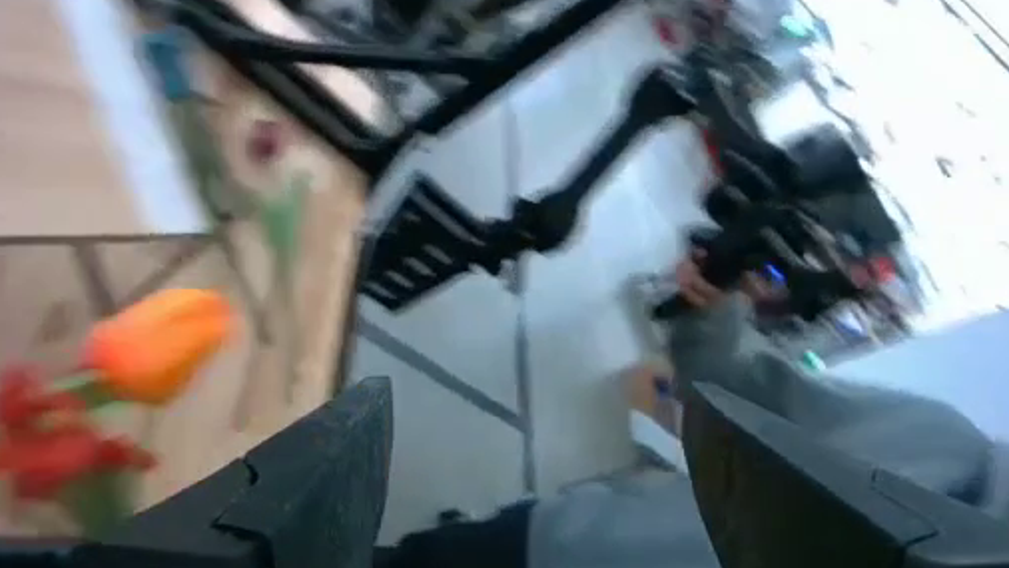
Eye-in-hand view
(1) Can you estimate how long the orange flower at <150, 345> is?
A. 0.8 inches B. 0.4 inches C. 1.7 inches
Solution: C
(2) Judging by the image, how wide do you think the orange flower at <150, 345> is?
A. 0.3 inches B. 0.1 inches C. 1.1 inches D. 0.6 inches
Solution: C
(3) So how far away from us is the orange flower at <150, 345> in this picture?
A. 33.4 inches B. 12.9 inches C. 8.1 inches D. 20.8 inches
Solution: C
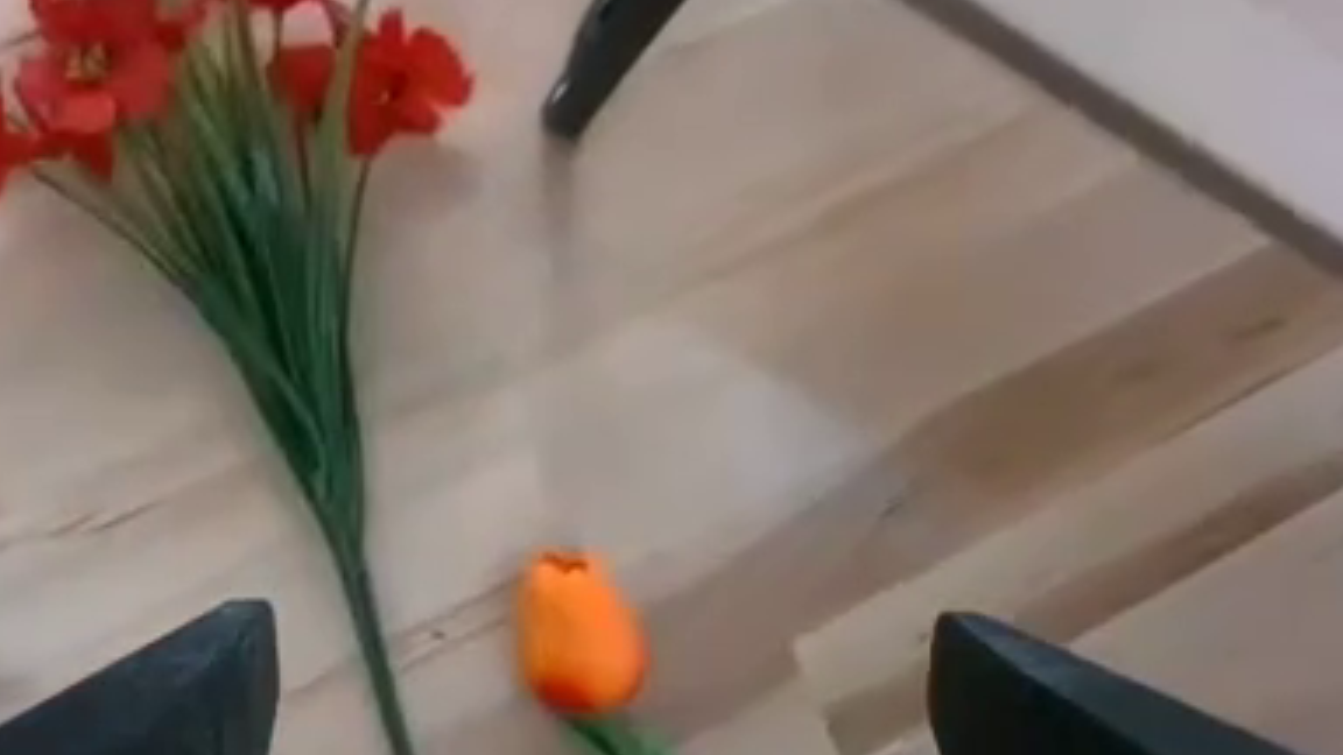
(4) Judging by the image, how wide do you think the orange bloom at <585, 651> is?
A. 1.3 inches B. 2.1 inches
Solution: A
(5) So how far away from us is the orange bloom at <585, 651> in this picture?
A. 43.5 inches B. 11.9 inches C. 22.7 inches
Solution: B
